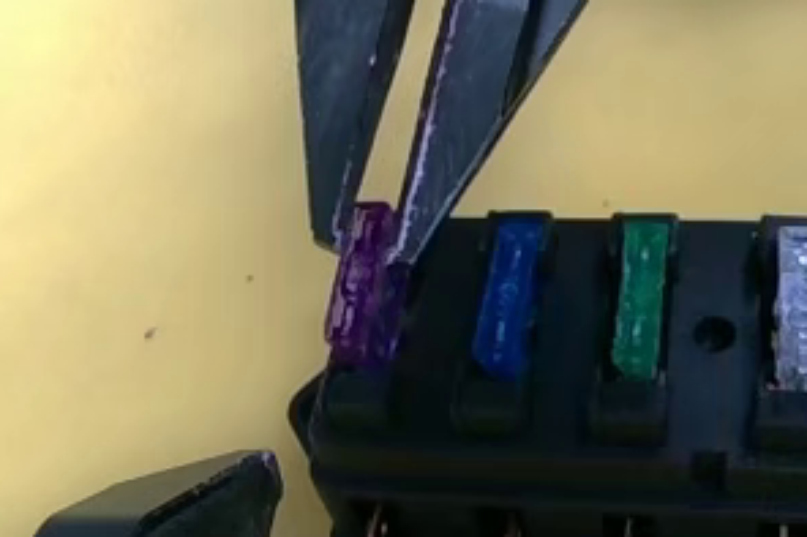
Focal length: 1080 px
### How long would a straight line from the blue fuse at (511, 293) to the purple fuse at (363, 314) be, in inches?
0.6 inches

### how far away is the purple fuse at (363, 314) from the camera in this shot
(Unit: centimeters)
11.8 centimeters

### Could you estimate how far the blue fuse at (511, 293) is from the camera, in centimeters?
12.0 centimeters

